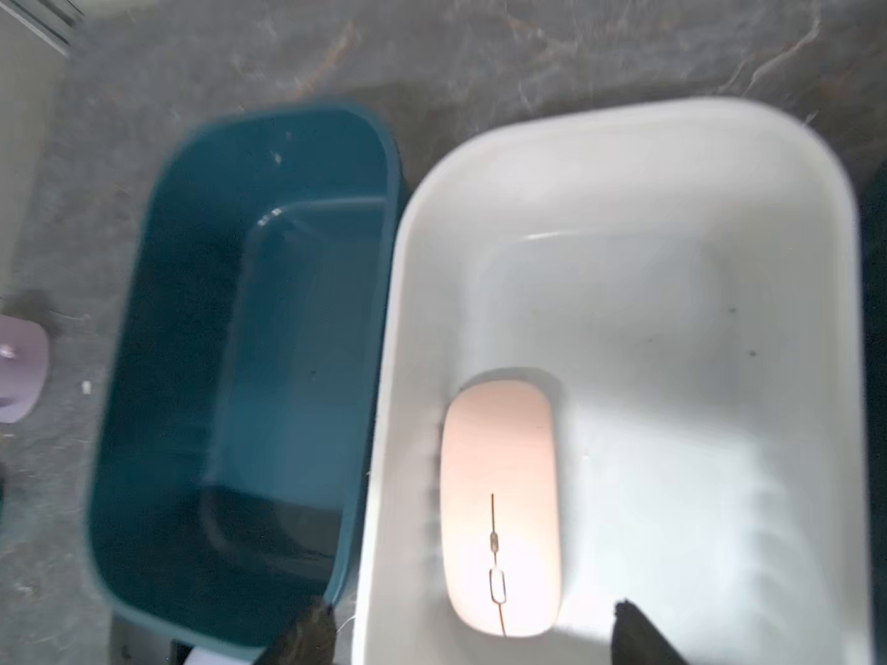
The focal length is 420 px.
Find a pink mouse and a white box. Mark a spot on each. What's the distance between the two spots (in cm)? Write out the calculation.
Pink mouse: at (502, 505), depth ≈ 18.4 cm
White box: at (614, 118), depth ≈ 15.2 cm
Gap across the image ≈ 14.4 cm
Depth gap = 18.4 - 15.2 = 3.2 cm
Total distance = √(gap across the image² + depth gap²) = √(14.4² + 3.2²) = 14.8 cm
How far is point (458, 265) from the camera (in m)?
0.201
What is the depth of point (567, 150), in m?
0.160
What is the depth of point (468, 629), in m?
0.203
